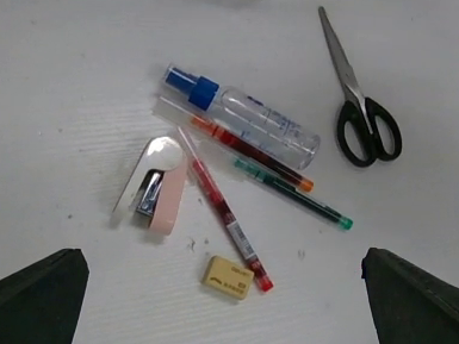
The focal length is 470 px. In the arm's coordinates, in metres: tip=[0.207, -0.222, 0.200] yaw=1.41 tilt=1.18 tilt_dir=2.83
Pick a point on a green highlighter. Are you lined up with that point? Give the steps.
Green highlighter: at (270, 180)
Spot straight below the gripper: (140, 298)
Offset right in the image ≈ 0.096 m
Offset up in the image ≈ 0.095 m
Image right, in the arm's axes = (cos(yaw), sin(yaw)) = (cos(1.41), sin(1.41)) = (0.160, 0.987)
Image up, in the arm's axes = (-sin(yaw), cos(yaw)) = (-0.987, 0.160)
Move = offset right × image right + offset up × image up = 0.096 × (0.160, 0.987) + 0.095 × (-0.987, 0.160) = (-0.078, 0.110) m
Goal = tip + move = (0.207, -0.222) + (-0.078, 0.110) = (0.129, -0.112) m
Length of the move = √((-0.078)² + 0.110²) = 0.135 m
Lined up (within 0.02 m)? 0.135 ≥ 0.02, so no
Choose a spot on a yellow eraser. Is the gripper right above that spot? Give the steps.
Yellow eraser: at (228, 277)
Spot straight below the gripper: (140, 298)
Offset right in the image ≈ 0.061 m
Offset up in the image ≈ 0.016 m
Image right, in the arm's axes = (cos(yaw), sin(yaw)) = (cos(1.41), sin(1.41)) = (0.160, 0.987)
Image up, in the arm's axes = (-sin(yaw), cos(yaw)) = (-0.987, 0.160)
Move = offset right × image right + offset up × image up = 0.061 × (0.160, 0.987) + 0.016 × (-0.987, 0.160) = (-0.006, 0.063) m
Goal = tip + move = (0.207, -0.222) + (-0.006, 0.063) = (0.201, -0.159) m
Length of the move = √((-0.006)² + 0.063²) = 0.063 m
Lined up (within 0.02 m)? 0.063 ≥ 0.02, so no
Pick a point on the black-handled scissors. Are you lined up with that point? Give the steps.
Black-handled scissors: at (360, 111)
Spot straight below the gripper: (140, 298)
Offset right in the image ≈ 0.185 m
Offset up in the image ≈ 0.167 m
Image right, in the arm's axes = (cos(yaw), sin(yaw)) = (cos(1.41), sin(1.41)) = (0.160, 0.987)
Image up, in the arm's axes = (-sin(yaw), cos(yaw)) = (-0.987, 0.160)
Move = offset right × image right + offset up × image up = 0.185 × (0.160, 0.987) + 0.167 × (-0.987, 0.160) = (-0.135, 0.209) m
Goal = tip + move = (0.207, -0.222) + (-0.135, 0.209) = (0.072, -0.013) m
Length of the move = √((-0.135)² + 0.209²) = 0.249 m
Lined up (within 0.02 m)? 0.249 ≥ 0.02, so no
